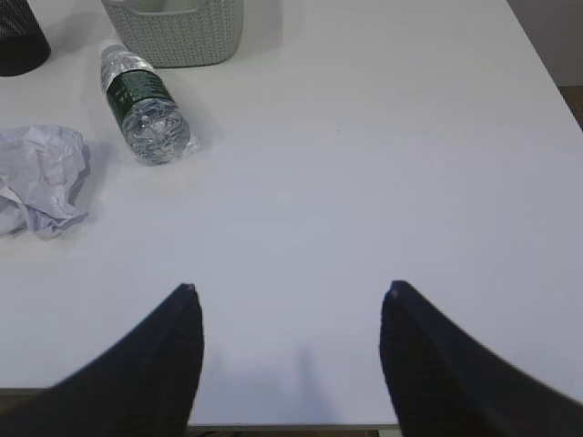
**If the gripper is at the image centre, which way, left or right, must it move in the image to reach the bottle near x=155, y=127?**
left

**For someone behind the camera facing the same way, is the paper near x=41, y=157 on their left-hand side?**
yes

